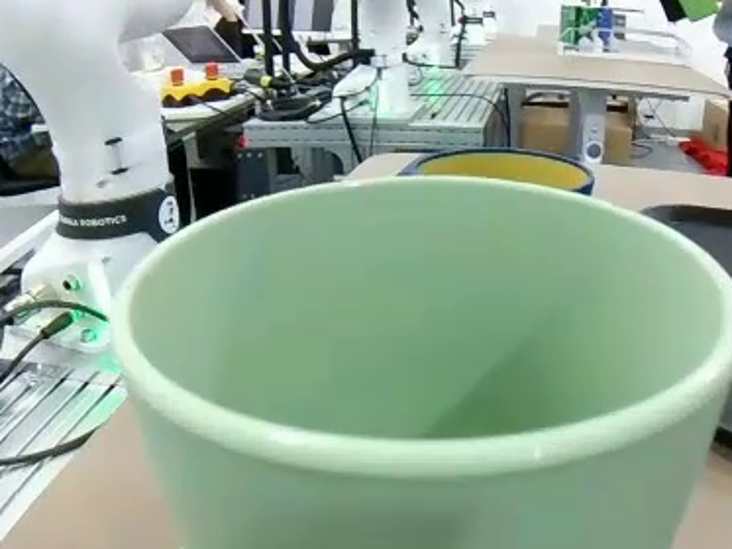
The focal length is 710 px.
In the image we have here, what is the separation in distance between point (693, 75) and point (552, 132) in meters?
0.97

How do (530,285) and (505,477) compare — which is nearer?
(505,477)

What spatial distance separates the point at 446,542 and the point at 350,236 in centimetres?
7.0

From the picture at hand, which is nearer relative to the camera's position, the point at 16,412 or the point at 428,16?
the point at 16,412

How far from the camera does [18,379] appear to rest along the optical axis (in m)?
0.65

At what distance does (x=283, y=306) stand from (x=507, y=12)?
4.05 metres

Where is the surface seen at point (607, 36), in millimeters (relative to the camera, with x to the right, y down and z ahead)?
(658, -681, 1836)

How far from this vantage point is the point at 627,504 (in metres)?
0.06

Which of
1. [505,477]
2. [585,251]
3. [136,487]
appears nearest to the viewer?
[505,477]

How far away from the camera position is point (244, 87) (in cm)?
198.4

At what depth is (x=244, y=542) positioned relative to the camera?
69 millimetres

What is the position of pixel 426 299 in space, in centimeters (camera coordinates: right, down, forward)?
(1.1, 0.4, 12.9)

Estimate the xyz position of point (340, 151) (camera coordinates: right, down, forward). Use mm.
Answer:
(-65, -302, 1729)

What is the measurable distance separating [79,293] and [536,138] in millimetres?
2255

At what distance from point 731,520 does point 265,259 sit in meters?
0.24

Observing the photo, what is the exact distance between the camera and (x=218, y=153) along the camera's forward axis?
2.16 metres

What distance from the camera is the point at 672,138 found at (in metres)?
4.05

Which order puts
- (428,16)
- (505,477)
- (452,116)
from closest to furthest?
(505,477) → (452,116) → (428,16)

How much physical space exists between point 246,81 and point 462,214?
2.04 metres

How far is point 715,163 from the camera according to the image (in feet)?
11.86

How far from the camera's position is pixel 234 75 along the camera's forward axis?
2140mm

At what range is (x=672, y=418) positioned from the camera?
62 millimetres

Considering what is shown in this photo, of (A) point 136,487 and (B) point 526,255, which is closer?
(B) point 526,255
